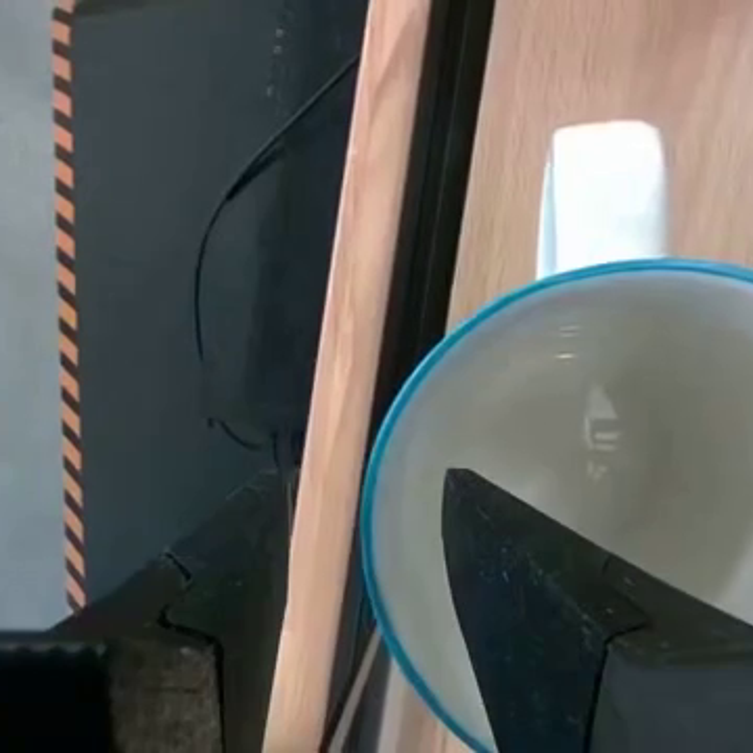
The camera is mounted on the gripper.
The end effector points straight at the white mug at pixel (674,400) after shifting 53 millimeters to the right and 12 millimeters up.
Lining up the fingers on the handle at pixel (605,174) means moving them 37 millimeters to the right and 50 millimeters up.
